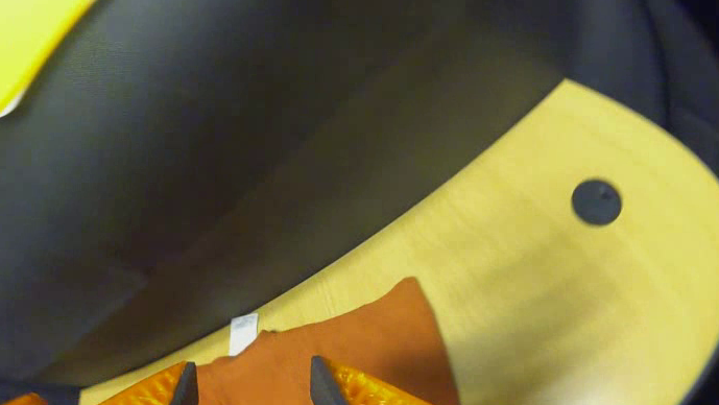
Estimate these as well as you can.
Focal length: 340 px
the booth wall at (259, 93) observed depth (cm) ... 21.8
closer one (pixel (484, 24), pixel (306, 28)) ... pixel (306, 28)
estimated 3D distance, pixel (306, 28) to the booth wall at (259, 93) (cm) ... 6.3
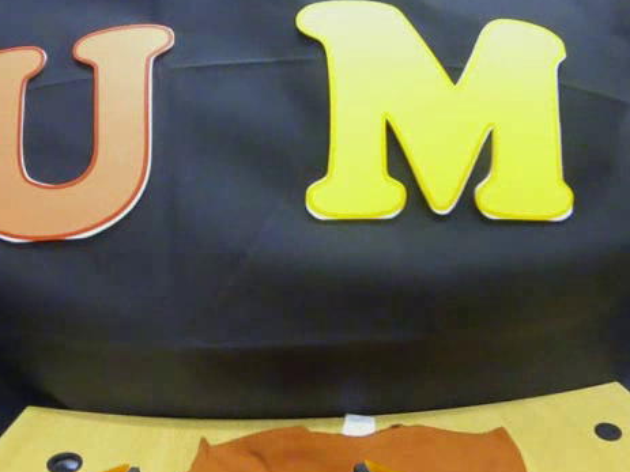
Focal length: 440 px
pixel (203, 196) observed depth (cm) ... 45.8
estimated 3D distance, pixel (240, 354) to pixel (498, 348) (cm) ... 35.3
